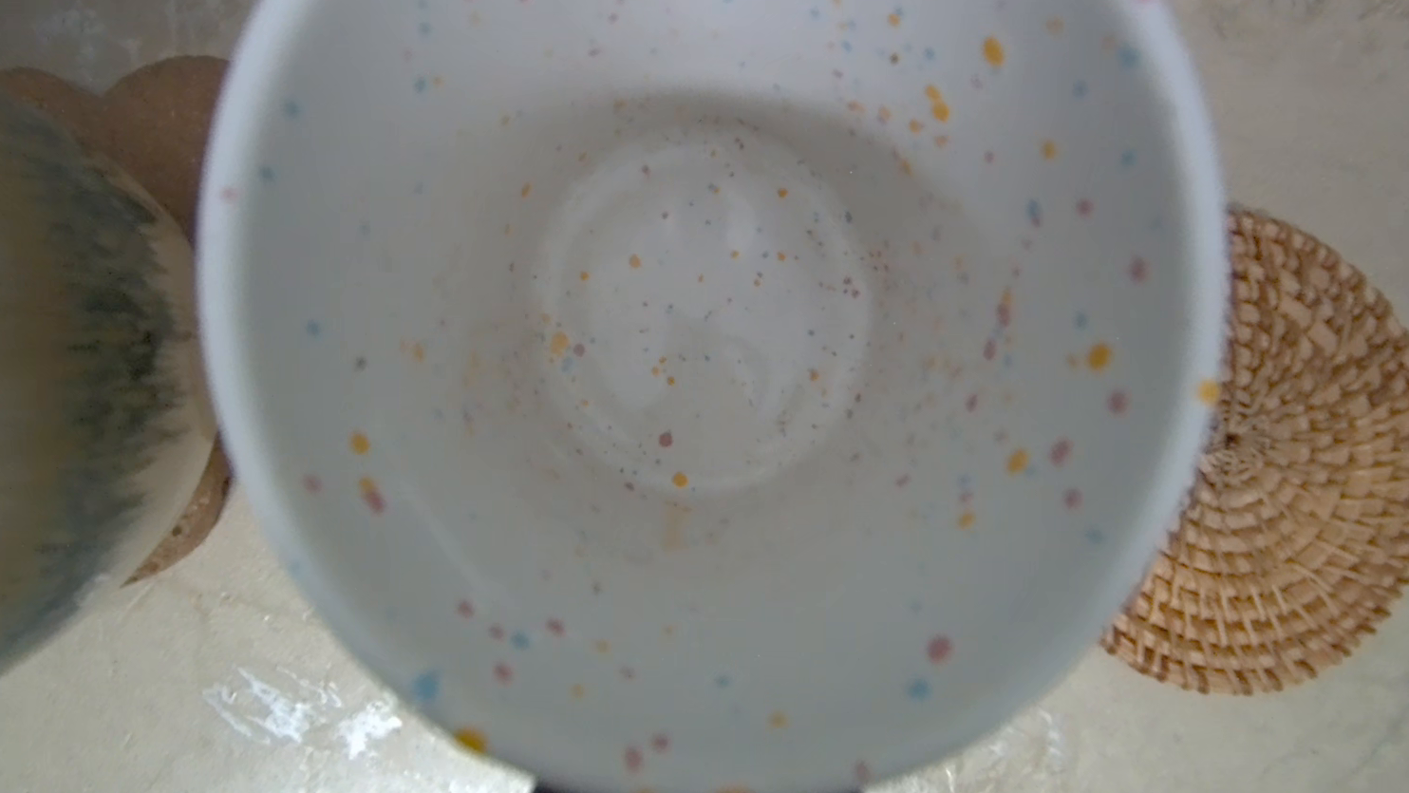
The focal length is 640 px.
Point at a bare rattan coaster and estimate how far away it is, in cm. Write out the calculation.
Pixel: (1314, 469)
Edges: (1236, 693), (1362, 272)
Span in the image = √((1362 - 1236)² + (693 - 272)²) = 439 px
Physical span ≈ 10.1 cm
Distance = focal length · physical span / span in the image = 640 · 10.1 / 439 = 14.7 cm
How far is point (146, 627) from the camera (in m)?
0.152
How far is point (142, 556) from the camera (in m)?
0.115
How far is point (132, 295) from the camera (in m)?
0.105
